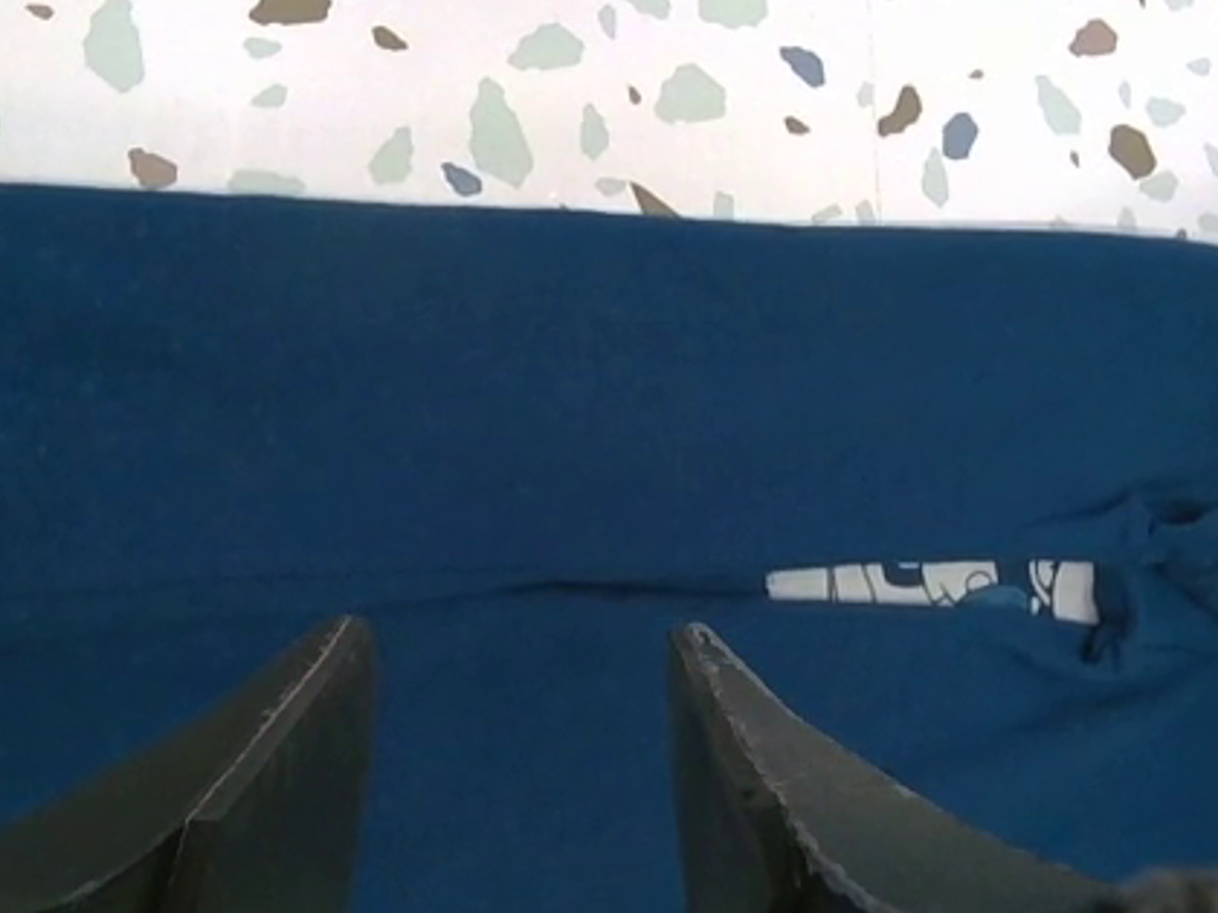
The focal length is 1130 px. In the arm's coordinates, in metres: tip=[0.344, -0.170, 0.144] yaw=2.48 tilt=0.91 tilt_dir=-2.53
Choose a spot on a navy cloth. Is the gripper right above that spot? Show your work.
Navy cloth: at (1, 468)
Where the gripper would land: (351, 566)
Offset right in the picture ≈ -0.074 m
Offset up in the picture ≈ 0.022 m
Picture right, in the arm's axes = (cos(yaw), sin(yaw)) = (cos(2.48), sin(2.48)) = (-0.789, 0.614)
Picture up, in the arm's axes = (-sin(yaw), cos(yaw)) = (-0.614, -0.789)
Move = offset right × picture right + offset up × picture up = -0.074 × (-0.789, 0.614) + 0.022 × (-0.614, -0.789) = (0.045, -0.063) m
New position = tip + move = (0.344, -0.170) + (0.045, -0.063) = (0.389, -0.233) m
Distance to move = √(0.045² + (-0.063)²) = 0.077 m
Lined up (within 0.02 m)? 0.077 ≥ 0.02, so no
